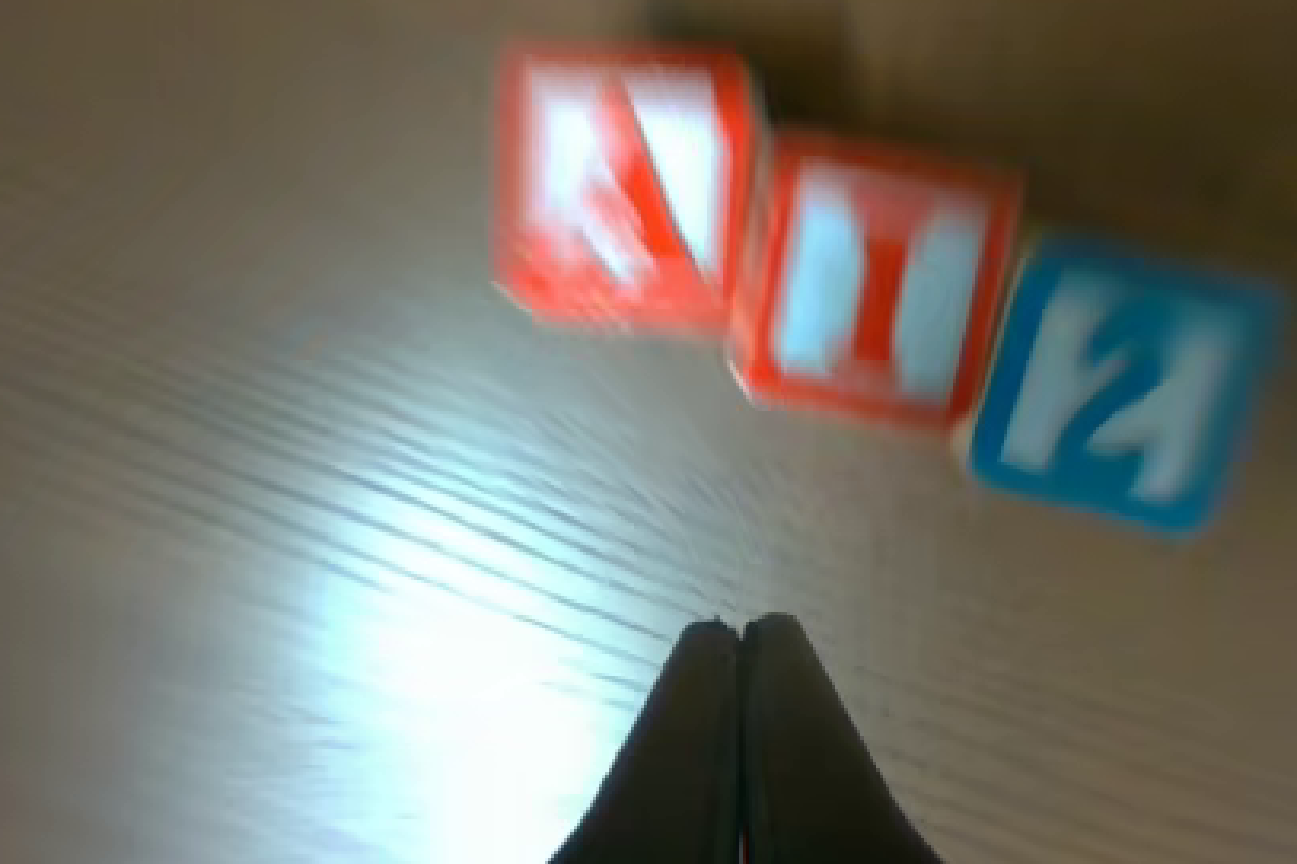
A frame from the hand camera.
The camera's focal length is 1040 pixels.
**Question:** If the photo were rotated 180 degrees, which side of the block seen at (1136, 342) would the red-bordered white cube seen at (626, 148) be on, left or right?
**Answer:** right

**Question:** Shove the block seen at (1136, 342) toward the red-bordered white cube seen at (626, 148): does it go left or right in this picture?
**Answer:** left

